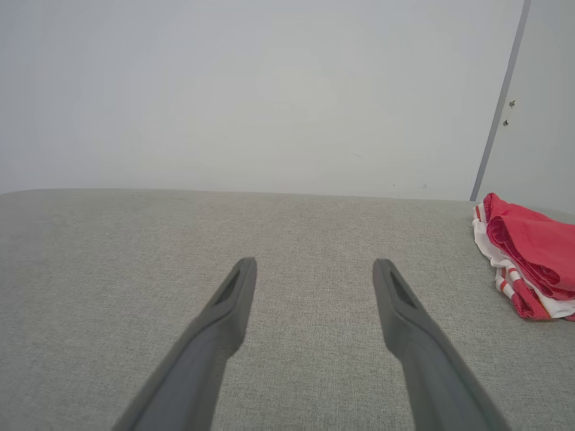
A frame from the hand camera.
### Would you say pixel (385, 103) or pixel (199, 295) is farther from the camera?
Pixel (385, 103)

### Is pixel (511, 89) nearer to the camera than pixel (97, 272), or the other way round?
Pixel (97, 272)

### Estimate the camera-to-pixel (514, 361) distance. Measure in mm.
About 188 mm

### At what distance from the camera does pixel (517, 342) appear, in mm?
About 201 mm

